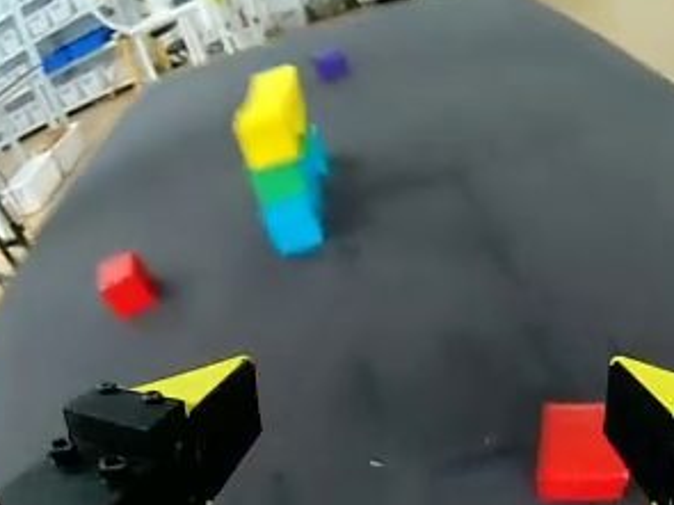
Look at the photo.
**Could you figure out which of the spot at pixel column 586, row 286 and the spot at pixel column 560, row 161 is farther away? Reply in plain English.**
That's the spot at pixel column 560, row 161.

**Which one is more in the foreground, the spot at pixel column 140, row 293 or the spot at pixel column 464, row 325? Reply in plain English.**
The closer one is the spot at pixel column 464, row 325.

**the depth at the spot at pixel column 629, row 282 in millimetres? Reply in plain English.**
207 millimetres, roughly.

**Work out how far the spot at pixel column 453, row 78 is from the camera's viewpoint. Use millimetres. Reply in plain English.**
The depth is 446 millimetres.

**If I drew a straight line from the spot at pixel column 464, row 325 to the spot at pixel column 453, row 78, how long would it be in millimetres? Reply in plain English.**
About 306 millimetres, straight-line.

